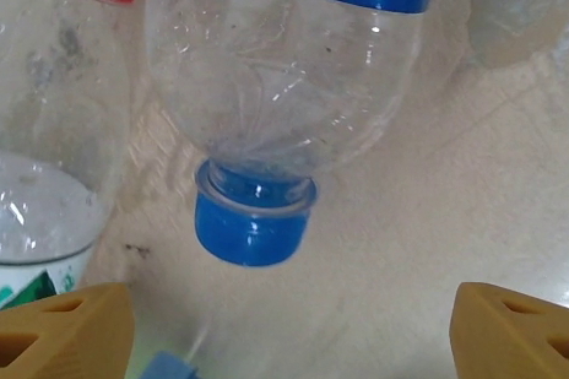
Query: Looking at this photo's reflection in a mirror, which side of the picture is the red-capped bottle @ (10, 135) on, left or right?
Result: Right
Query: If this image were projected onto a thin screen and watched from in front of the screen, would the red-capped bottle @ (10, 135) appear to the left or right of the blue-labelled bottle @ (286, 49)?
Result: Left
